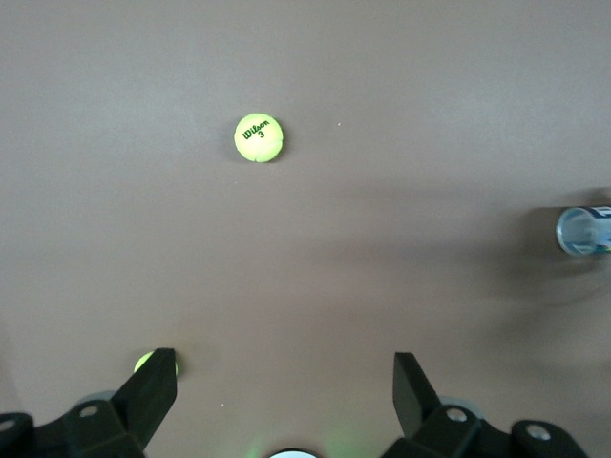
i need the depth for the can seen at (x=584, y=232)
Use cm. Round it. Estimated at 56 cm.
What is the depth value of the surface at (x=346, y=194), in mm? Close to 592 mm.
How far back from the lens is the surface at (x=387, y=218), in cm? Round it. Looks like 60 cm.
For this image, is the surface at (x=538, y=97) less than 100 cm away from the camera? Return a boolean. True
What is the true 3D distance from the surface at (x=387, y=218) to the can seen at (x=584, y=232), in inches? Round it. About 12 in.
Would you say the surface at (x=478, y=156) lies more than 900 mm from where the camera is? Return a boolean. False
